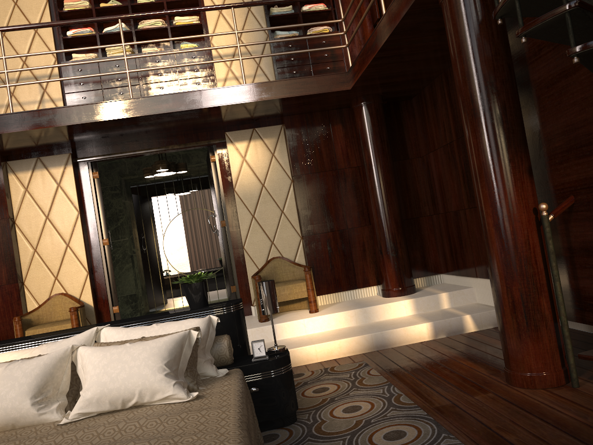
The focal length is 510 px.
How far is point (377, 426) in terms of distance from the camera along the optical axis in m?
2.48

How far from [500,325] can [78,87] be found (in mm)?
4408

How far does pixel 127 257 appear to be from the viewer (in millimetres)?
6527

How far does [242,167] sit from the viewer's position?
204 inches

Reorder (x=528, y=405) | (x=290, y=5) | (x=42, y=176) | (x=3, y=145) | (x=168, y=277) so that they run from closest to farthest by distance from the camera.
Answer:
(x=528, y=405) < (x=3, y=145) < (x=42, y=176) < (x=290, y=5) < (x=168, y=277)

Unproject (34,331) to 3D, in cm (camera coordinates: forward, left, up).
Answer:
(442, 226, -93)

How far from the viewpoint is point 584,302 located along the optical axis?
2.66 metres

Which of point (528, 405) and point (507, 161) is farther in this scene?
point (507, 161)

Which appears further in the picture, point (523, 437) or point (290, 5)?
point (290, 5)

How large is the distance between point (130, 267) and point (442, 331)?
410 cm

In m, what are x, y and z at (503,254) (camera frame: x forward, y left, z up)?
(2.69, -1.09, -0.17)

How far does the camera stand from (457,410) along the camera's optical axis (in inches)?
99.5

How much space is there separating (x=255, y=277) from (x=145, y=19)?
3.06 meters

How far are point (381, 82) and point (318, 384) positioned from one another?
2.64 meters

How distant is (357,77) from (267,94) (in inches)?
31.2

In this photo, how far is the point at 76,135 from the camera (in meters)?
4.60

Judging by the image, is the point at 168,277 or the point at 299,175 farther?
the point at 168,277

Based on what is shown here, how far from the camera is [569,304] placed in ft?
9.13

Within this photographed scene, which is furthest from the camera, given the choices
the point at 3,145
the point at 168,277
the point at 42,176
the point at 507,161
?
the point at 168,277

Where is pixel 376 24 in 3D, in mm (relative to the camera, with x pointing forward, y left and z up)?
(5424, -841, 2095)

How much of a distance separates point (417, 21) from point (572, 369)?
7.29 ft

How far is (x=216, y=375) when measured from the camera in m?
2.43

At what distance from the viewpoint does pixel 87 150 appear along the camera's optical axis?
202 inches
